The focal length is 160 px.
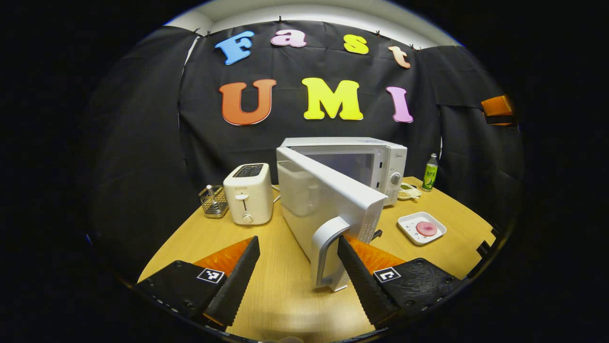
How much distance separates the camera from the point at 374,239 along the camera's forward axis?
1.072 ft

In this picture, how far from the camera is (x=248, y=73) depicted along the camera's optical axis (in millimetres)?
616

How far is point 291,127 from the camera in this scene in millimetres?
729

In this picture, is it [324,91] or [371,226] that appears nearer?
[371,226]

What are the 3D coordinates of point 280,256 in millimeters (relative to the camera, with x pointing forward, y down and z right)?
(293, 216, -53)

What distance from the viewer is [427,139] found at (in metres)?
0.800

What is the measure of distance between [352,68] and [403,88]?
0.377 meters

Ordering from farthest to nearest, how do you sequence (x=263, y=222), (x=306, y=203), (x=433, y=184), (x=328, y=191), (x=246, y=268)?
(x=433, y=184), (x=263, y=222), (x=306, y=203), (x=328, y=191), (x=246, y=268)

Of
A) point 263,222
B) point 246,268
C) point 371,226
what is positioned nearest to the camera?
point 246,268

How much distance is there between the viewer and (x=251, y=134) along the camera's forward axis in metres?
0.696

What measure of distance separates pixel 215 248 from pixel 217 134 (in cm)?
60.9

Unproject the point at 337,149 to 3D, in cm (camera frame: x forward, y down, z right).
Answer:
(40.6, -7.0, 9.1)

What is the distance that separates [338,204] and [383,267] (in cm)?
8.2

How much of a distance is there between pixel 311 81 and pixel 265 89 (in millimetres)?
249

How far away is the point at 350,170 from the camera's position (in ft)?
1.817

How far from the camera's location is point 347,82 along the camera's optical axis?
703mm

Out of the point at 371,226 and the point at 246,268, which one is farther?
the point at 371,226

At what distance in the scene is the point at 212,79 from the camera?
577mm

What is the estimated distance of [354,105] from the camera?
0.744m

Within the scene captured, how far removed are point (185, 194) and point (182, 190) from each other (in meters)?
0.035

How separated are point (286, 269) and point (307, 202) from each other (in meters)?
0.183

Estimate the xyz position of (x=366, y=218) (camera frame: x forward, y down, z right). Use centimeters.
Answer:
(11.5, 4.4, 5.2)

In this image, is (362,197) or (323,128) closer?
(362,197)
